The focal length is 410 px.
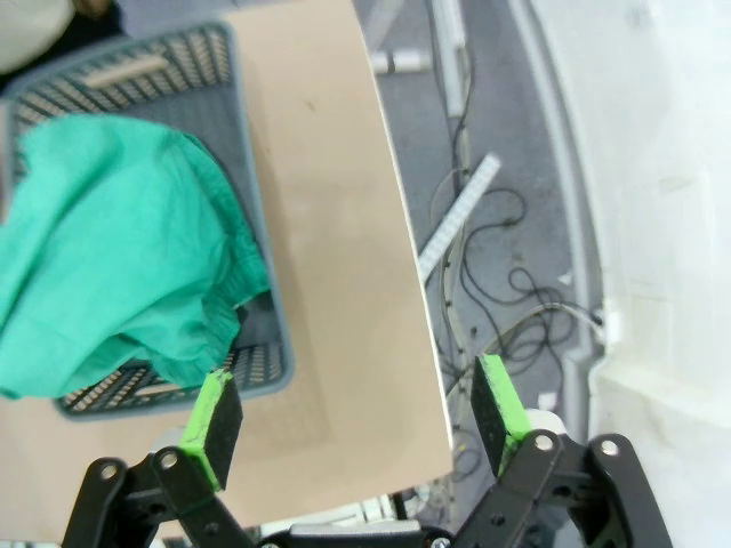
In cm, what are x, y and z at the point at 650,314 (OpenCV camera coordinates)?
(98.8, 11.4, 121.4)

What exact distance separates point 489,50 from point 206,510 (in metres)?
1.675

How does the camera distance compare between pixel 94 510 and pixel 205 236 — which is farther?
pixel 205 236

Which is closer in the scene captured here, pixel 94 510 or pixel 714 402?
pixel 94 510

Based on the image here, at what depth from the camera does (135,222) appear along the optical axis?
266mm

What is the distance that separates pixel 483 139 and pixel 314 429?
126.7cm

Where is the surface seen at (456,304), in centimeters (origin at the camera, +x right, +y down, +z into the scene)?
(31.7, 8.0, 144.7)

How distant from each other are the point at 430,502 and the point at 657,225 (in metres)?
1.325

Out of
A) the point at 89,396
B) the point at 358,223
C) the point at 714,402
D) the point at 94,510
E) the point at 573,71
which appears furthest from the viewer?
the point at 573,71

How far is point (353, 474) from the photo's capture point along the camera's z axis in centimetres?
45.9

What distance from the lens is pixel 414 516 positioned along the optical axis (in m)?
1.499

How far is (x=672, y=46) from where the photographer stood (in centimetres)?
79.9

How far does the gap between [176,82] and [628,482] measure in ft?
1.473

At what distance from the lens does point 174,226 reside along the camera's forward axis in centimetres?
28.6

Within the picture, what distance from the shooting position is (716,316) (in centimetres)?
90.8

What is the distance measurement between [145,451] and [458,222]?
3.964 feet

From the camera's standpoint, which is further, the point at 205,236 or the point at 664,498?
the point at 664,498

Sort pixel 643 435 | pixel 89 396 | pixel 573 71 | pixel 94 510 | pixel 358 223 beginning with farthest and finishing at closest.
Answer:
pixel 573 71 > pixel 643 435 > pixel 358 223 > pixel 89 396 > pixel 94 510

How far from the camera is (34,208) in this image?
227 mm

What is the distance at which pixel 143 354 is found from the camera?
0.281m

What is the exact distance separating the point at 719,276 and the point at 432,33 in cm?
126.0

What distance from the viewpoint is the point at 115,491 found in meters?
0.075

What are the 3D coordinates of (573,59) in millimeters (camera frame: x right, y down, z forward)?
(767, -819, 1255)
